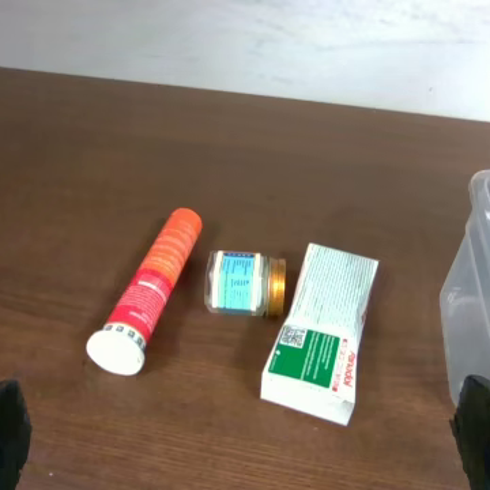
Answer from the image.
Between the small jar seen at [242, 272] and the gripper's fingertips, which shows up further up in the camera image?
the small jar seen at [242, 272]
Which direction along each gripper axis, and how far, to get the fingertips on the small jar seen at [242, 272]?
left: 0.2 centimeters / down: 6.8 centimeters / forward: 17.7 centimeters
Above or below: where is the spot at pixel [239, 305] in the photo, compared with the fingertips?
above
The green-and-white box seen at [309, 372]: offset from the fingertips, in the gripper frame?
right: 3.5 centimeters / down: 9.6 centimeters / forward: 11.6 centimeters
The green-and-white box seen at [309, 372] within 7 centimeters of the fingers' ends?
no
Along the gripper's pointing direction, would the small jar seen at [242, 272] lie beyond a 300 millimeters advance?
no
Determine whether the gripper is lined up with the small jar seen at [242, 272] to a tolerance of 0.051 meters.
no
